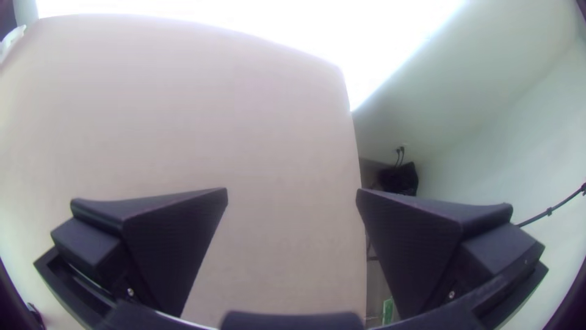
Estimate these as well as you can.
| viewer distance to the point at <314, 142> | 0.378 meters |
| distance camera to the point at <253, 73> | 0.402 meters |
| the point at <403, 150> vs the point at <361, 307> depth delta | 1.029 meters |
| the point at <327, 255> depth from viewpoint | 0.285 meters |
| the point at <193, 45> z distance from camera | 0.378 meters |
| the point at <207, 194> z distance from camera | 0.082 meters |
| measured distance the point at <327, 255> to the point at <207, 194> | 0.270 meters |
